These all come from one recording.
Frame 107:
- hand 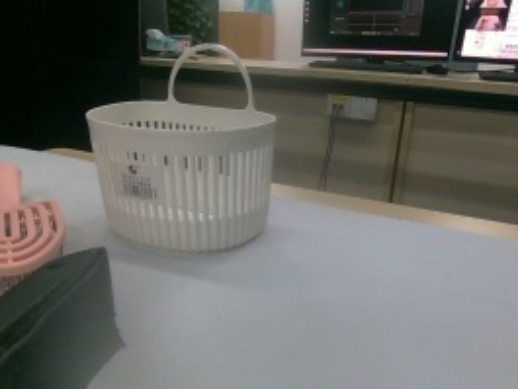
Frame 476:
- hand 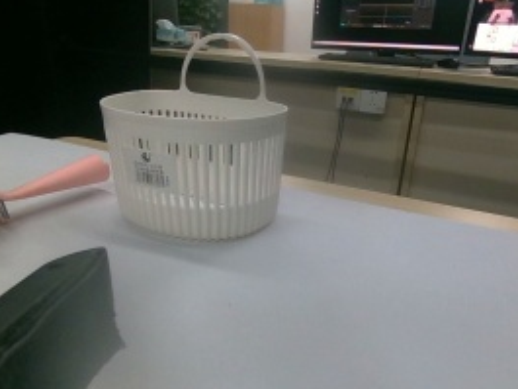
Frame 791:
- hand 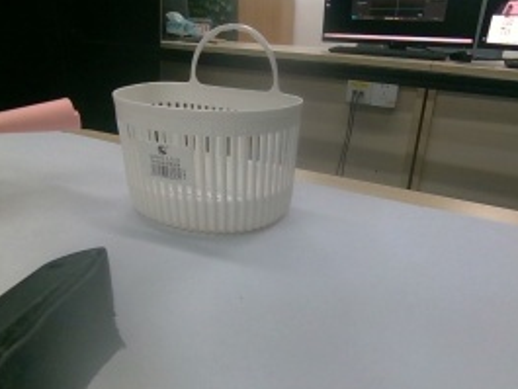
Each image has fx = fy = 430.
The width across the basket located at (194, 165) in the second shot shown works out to 5.6 in.
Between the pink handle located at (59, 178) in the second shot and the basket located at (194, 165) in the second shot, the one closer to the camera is the basket.
